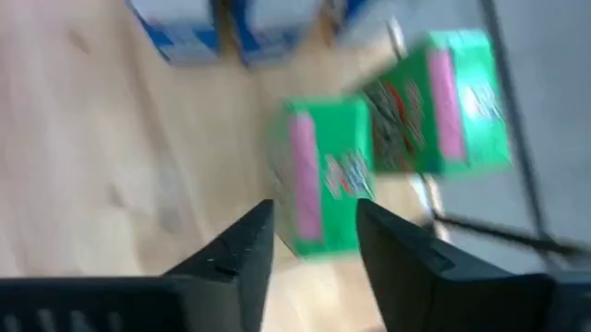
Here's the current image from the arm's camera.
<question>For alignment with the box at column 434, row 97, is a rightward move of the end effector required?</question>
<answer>yes</answer>
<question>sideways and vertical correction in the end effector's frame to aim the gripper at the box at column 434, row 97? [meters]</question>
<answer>right 0.060, then up 0.034</answer>
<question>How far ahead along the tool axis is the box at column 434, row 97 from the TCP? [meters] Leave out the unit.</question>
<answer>0.058</answer>
